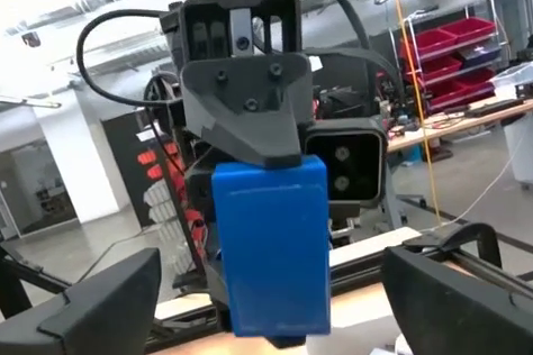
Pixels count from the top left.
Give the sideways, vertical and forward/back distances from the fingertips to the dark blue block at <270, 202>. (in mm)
Right by 0 millimetres, up by 15 millimetres, forward by 9 millimetres.
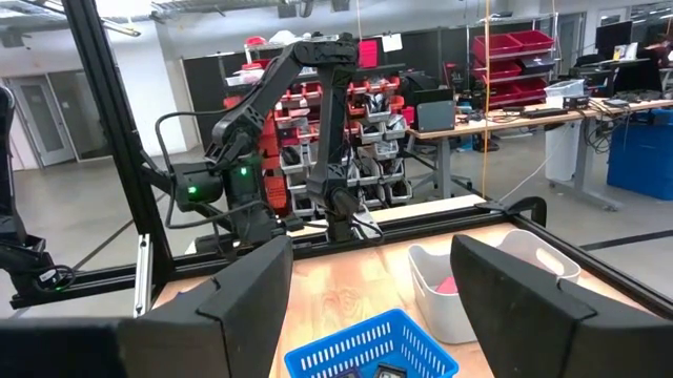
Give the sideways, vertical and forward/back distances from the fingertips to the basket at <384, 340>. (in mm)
Right by 47 millimetres, down by 267 millimetres, forward by 231 millimetres.
